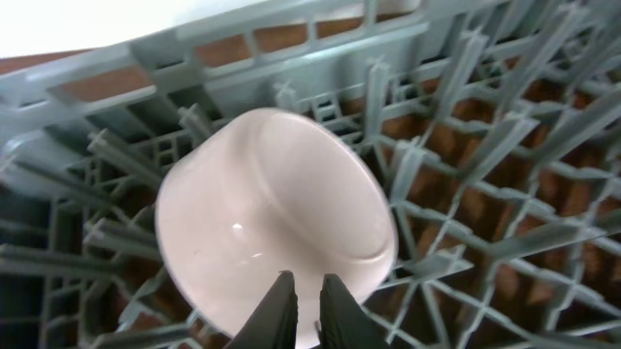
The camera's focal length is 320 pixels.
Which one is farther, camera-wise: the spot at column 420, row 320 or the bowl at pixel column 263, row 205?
the spot at column 420, row 320

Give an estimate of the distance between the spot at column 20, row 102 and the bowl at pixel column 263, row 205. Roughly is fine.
18 centimetres

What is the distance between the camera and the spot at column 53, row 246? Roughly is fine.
25 centimetres

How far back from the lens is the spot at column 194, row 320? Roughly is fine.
21 centimetres

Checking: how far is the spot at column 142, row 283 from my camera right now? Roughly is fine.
23 centimetres

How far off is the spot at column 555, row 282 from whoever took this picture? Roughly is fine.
19 centimetres

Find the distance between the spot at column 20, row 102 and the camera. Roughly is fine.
20 centimetres

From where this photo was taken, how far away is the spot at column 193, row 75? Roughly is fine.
22 centimetres

